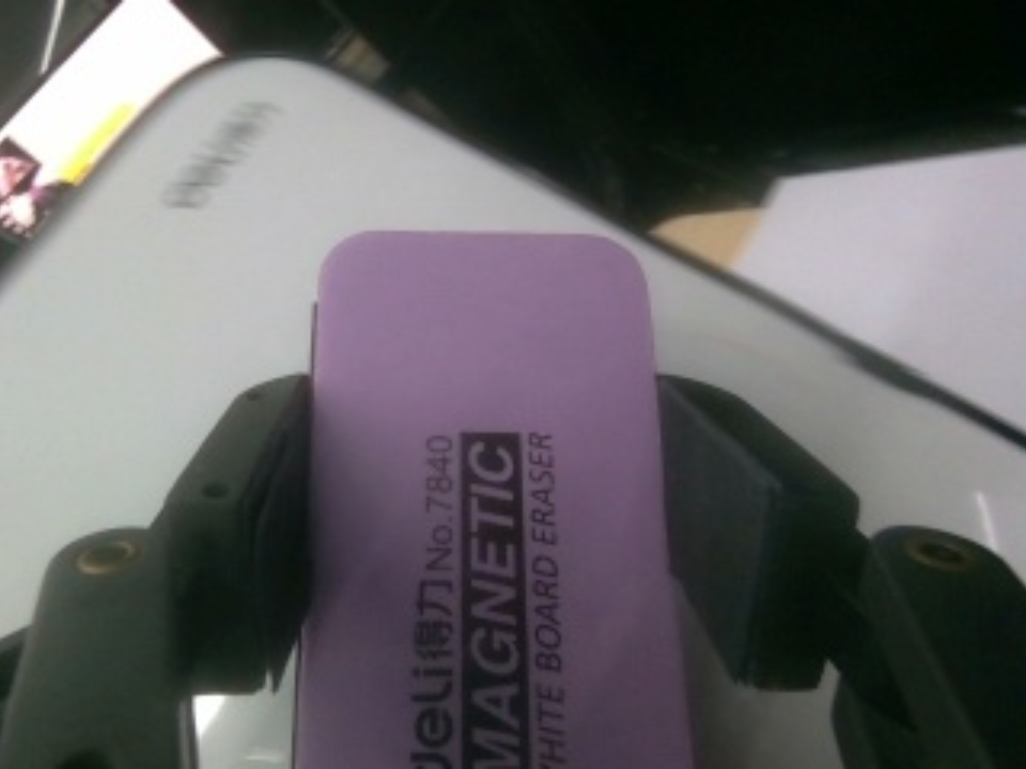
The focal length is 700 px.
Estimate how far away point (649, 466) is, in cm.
8.9
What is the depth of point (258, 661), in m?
0.071
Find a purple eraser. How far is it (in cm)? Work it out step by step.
Position in the image: (492, 652)
Edges: (315, 501), (662, 501)
Apparent size = 662 - 315 = 347 px
True size ~ 4.4 cm
Distance = focal length * true size / apparent size = 700 * 4.4 / 347 = 8.9 cm
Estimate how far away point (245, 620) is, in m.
0.069
